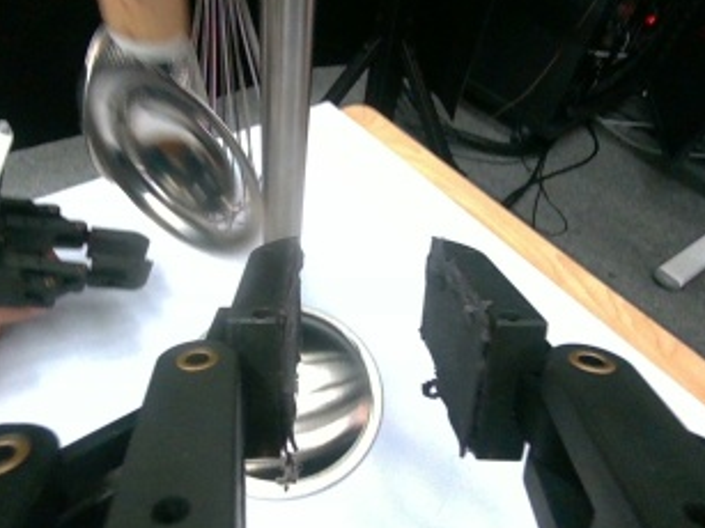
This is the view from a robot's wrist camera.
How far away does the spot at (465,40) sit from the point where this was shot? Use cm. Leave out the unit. 142.0
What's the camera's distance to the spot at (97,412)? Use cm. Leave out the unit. 32.9
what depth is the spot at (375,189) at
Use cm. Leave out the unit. 51.4
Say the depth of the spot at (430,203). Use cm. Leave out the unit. 50.9
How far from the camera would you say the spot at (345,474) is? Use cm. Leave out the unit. 32.4
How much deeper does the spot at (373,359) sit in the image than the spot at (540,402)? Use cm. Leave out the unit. 30.8
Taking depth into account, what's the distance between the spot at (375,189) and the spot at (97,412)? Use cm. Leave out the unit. 32.4
